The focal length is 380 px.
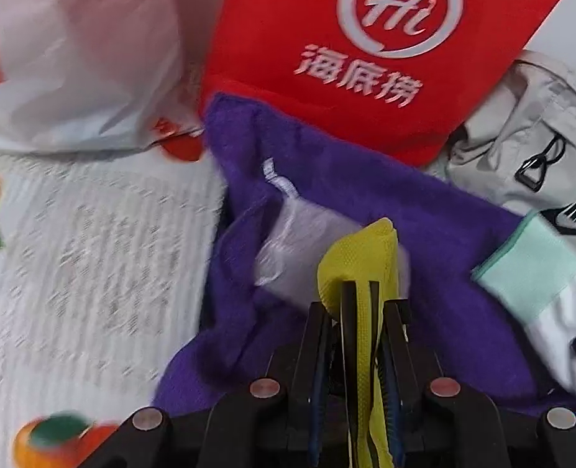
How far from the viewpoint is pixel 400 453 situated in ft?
0.22

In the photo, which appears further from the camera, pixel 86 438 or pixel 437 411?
pixel 86 438

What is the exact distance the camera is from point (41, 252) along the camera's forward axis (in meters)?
0.21

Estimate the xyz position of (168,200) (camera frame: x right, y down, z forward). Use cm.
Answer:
(-8.6, -2.3, 26.4)

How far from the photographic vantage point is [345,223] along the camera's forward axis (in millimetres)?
283

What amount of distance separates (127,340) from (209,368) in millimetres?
61

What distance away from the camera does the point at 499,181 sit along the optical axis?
33.4cm

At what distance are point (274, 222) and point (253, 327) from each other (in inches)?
3.00

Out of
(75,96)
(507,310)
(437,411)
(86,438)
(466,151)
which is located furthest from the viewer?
(466,151)

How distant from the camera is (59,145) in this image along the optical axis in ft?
0.74

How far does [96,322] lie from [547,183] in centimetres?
40.4

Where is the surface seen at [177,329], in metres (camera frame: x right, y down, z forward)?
(-0.067, 0.057, 0.218)

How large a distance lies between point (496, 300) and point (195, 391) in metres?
0.28

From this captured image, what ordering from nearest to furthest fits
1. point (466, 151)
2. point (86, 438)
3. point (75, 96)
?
point (86, 438)
point (75, 96)
point (466, 151)

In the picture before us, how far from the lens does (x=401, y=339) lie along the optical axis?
0.316 ft

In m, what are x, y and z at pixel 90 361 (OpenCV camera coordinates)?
(-0.115, 0.072, 0.189)

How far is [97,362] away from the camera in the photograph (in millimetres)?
190

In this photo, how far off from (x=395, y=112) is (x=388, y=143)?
0.04 meters

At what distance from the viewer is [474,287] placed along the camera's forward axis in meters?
0.31

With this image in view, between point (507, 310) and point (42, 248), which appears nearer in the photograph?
point (42, 248)

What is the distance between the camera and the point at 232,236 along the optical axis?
22.2cm

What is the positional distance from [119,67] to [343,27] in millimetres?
150

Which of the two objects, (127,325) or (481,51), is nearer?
(127,325)
